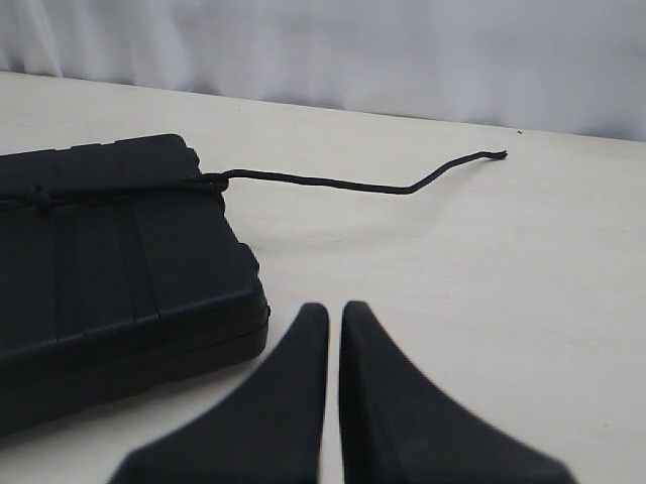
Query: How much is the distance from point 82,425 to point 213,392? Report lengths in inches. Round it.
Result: ~3 inches
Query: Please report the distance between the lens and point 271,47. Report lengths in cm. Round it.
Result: ~70 centimetres
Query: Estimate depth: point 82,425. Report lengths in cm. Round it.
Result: ~30 centimetres
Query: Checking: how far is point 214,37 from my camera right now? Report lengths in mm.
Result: ~705 millimetres
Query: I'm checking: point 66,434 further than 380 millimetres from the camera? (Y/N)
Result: N
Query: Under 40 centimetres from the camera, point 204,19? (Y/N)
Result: N
